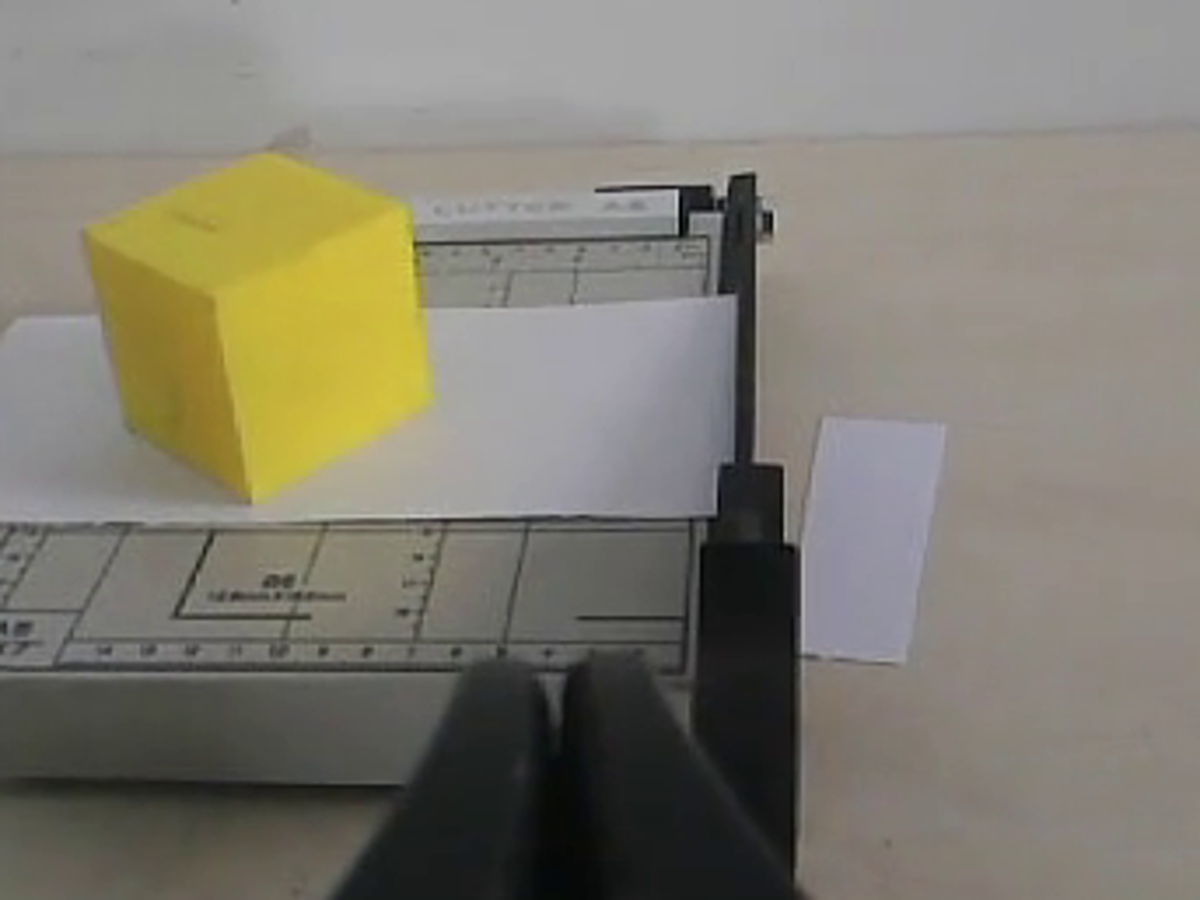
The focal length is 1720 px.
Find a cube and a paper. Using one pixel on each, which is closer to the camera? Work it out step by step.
Cube: at (260, 285), depth: about 41.0 cm
Paper: at (572, 407), depth: about 45.8 cm
Comparison: 41.0 < 45.8
Closer to the camera: cube
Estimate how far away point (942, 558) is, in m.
0.45
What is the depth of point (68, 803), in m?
0.40
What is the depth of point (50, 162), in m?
0.73
